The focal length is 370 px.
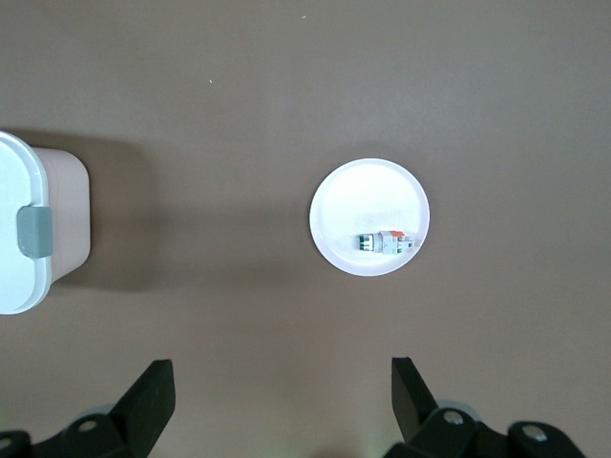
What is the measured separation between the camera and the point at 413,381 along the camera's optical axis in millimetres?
126

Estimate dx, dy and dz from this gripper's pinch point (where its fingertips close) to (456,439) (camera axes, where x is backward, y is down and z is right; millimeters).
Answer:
(69, -6, 49)

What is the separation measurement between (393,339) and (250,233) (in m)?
0.302

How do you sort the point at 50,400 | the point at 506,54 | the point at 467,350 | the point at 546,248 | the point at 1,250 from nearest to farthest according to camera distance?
the point at 1,250 → the point at 506,54 → the point at 546,248 → the point at 467,350 → the point at 50,400

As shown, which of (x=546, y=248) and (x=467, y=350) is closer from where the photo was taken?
(x=546, y=248)

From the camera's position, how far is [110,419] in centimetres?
11.0

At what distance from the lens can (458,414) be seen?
0.340ft

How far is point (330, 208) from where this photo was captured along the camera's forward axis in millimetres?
586

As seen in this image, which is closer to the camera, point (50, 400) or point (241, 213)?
point (241, 213)

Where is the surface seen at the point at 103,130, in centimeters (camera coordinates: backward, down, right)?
(-58.1, -15.9, -32.4)

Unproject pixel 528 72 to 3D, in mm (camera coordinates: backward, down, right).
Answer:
(-540, -233, 326)

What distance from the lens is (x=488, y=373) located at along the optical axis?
2.083ft

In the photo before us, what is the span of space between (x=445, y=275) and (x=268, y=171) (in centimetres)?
33.3

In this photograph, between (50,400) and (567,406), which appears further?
(50,400)

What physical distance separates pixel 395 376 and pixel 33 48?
0.703m

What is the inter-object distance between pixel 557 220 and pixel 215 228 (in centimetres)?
54.7

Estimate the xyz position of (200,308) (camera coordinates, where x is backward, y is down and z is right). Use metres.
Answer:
(-0.633, 0.134, -0.185)

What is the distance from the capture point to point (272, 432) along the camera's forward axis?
67.5 cm

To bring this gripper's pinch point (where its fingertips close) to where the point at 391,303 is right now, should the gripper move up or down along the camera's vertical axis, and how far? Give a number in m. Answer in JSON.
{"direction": "down", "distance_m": 0.063}

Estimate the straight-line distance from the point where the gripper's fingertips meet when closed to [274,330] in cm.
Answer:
48.7

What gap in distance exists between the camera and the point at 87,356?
661 mm

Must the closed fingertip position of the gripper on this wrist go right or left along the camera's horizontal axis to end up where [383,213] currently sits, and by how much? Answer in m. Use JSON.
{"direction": "right", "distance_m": 0.130}

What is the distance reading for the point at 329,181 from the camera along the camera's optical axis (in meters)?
0.575

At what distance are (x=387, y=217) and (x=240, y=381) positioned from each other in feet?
1.272

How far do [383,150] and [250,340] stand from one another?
38.8cm

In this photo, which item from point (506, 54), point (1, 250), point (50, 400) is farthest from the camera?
point (50, 400)

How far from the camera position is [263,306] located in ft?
2.060
